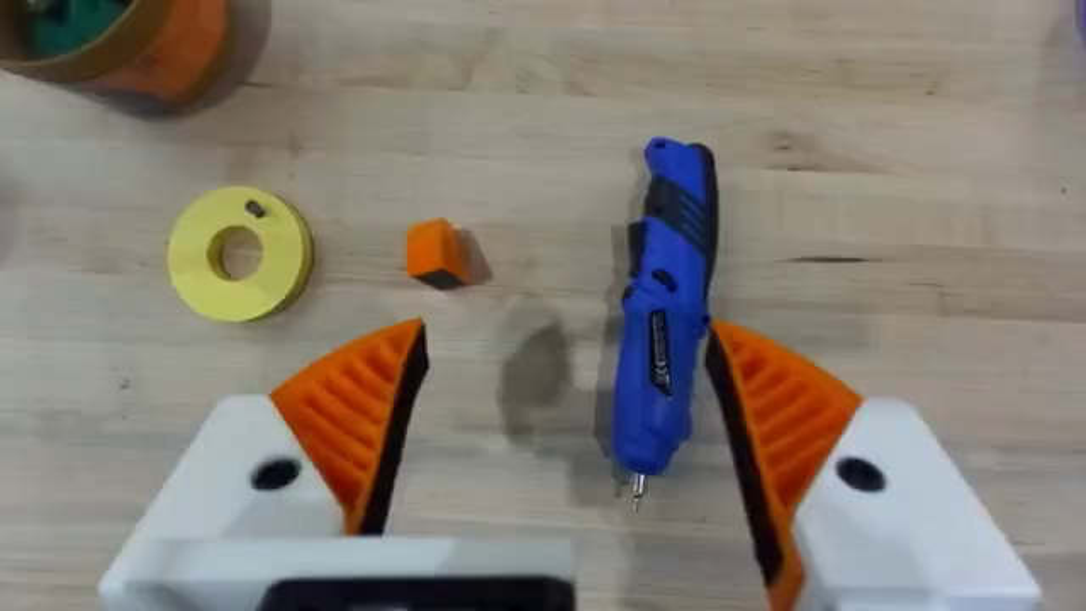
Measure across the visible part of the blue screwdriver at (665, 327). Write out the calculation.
Physical size ≈ 20.4 cm
Edge pixels: (653, 474), (680, 144)
Size in pixels = sqrt((680 - 653)^2 + (474 - 144)^2) = 331 px
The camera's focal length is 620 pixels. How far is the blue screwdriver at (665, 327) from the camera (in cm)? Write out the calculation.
Depth = focal length * physical size / size in pixels = 620 * 20.4 / 331 = 38.2 cm
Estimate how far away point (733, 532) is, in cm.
40.7
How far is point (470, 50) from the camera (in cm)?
43.4
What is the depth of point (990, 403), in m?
0.411
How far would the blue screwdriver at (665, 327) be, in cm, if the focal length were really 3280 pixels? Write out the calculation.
Depth = focal length * physical size / size in pixels = 3280 * 20.4 / 331 = 202.2 cm
